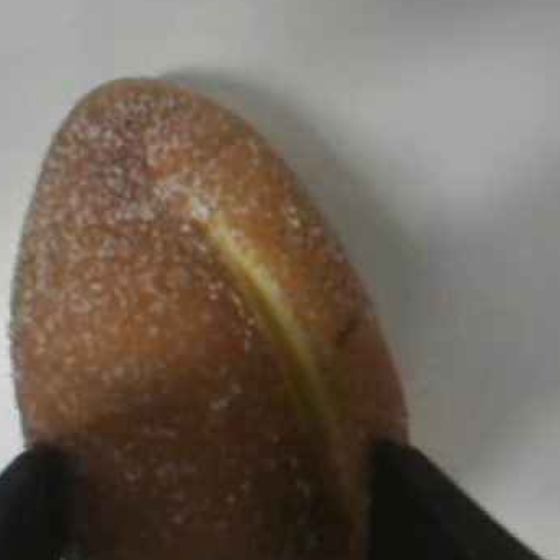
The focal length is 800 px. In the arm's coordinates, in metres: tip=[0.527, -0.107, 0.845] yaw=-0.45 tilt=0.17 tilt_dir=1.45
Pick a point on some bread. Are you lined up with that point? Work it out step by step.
Bread: at (204, 386)
Where the gripper would land: (214, 505)
Gap right in the picture ≈ -0.001 m
Gap up in the picture ≈ 0.021 m
Picture right, in the arm's axes = (cos(yaw), sin(yaw)) = (cos(-0.45), sin(-0.45)) = (0.900, -0.435)
Picture up, in the arm's axes = (-sin(yaw), cos(yaw)) = (0.435, 0.900)
Move = gap right · picture right + gap up · picture up = -0.001 · (0.900, -0.435) + 0.021 · (0.435, 0.900) = (0.008, 0.019) m
Target = tip + move = (0.527, -0.107) + (0.008, 0.019) = (0.535, -0.088) m
Length of the move = √(0.008² + 0.019²) = 0.021 m
Lined up (within 0.02 m)? 0.021 ≥ 0.02, so no
